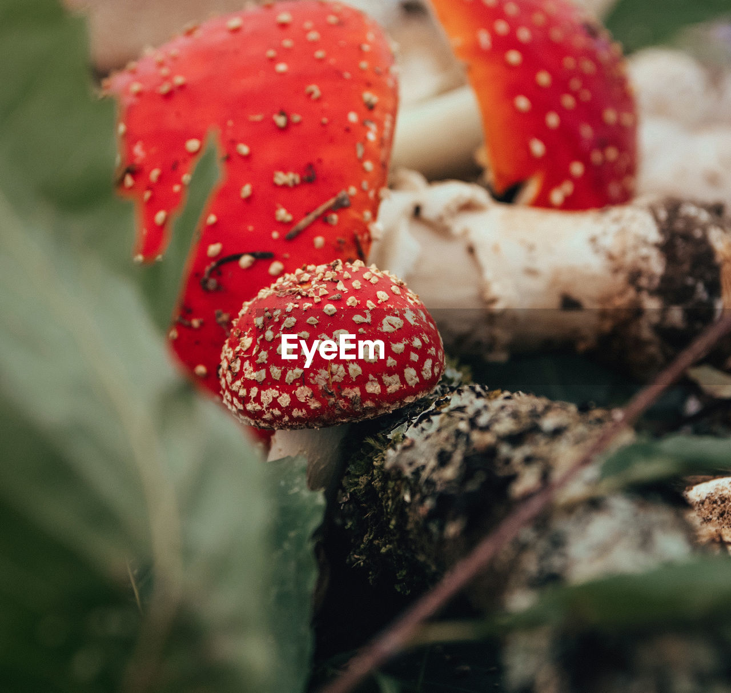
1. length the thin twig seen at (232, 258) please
0.018 m
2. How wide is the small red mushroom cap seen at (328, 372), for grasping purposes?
0.046 m
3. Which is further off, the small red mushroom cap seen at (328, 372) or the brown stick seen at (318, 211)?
the brown stick
